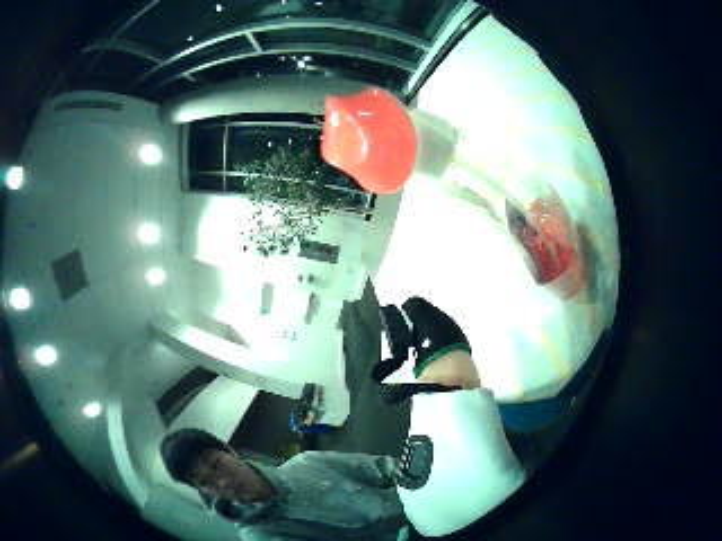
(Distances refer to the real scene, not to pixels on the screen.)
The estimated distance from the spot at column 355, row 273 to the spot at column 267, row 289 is 1.72 meters.
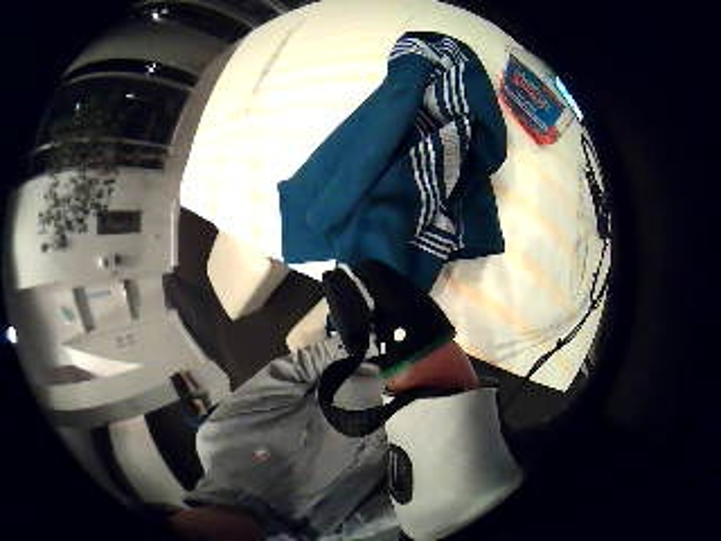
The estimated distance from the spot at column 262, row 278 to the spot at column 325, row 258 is 0.61 meters.
